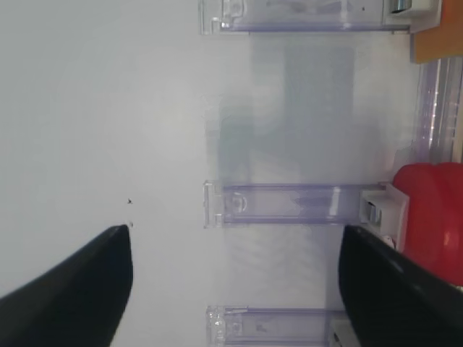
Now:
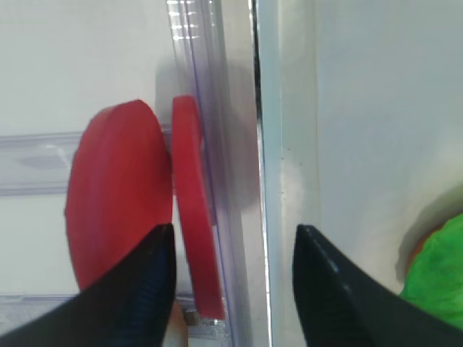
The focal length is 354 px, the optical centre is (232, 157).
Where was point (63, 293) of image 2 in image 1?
[284, 307]
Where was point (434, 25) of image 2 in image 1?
out of view
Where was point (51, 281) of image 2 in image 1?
[278, 296]
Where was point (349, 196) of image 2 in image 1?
out of view
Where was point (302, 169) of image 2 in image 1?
out of view
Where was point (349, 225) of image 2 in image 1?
out of view
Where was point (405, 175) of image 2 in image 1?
out of view
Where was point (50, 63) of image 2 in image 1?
[338, 142]
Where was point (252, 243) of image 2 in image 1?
hidden
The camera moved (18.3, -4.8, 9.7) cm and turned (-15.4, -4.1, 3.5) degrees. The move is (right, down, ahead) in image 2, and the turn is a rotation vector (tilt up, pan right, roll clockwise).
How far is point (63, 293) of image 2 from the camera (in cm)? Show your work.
In image 1: (284, 307)
Lens distortion: small
Without the rotation = (284, 307) rotated by (15.4, 4.1, -3.5) degrees = (311, 201)
Parallax in x = 311 - 63 = 248 px
Pixels from centre = 311 - 232 = 79 px
Depth = (focal length * move right - pixels from centre * move ahead) / parallax = (354 * 18.3 - 79 * 9.7) / 248 = (6478.2 - 766.3) / 248 = 5711.9 / 248 = 23.0 cm
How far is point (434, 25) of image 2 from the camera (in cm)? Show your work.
In image 1: out of view, so can't triangulate
Depth ≈ 14.0 cm
